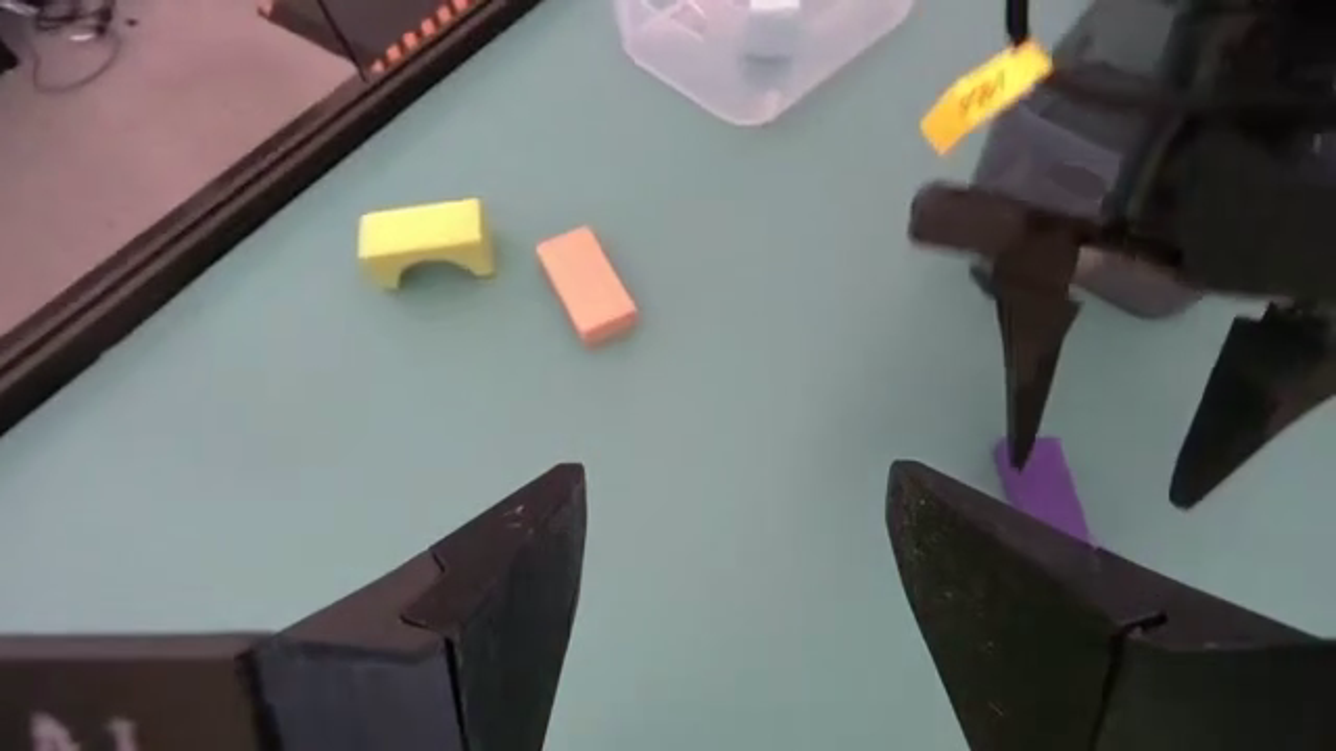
To centre the yellow arch by trimming the frame, which side should I trim, right or left?
Right.
Suppose the yellow arch and a cup placed at the exact middle of the image trade positions. Which way does the yellow arch travel, right or left?
Right.
